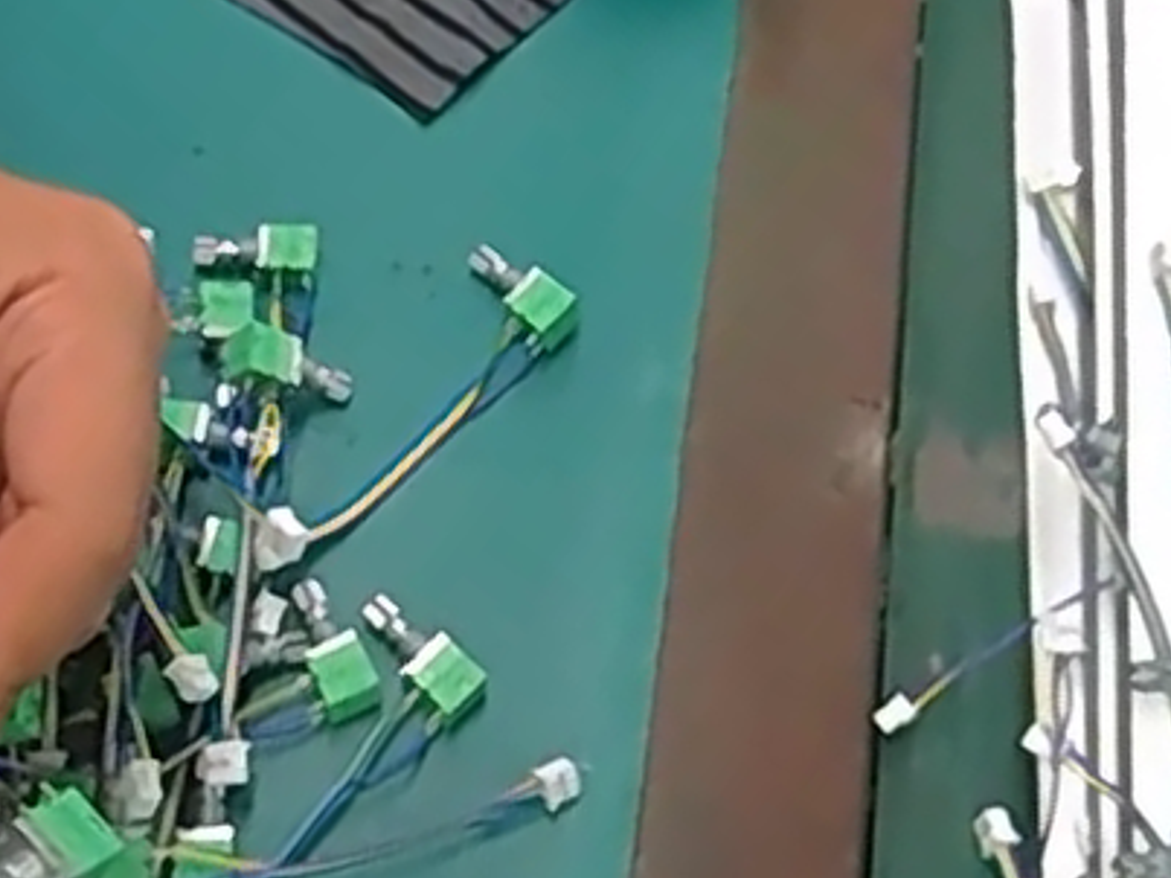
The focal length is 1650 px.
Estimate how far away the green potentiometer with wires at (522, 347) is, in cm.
35.5
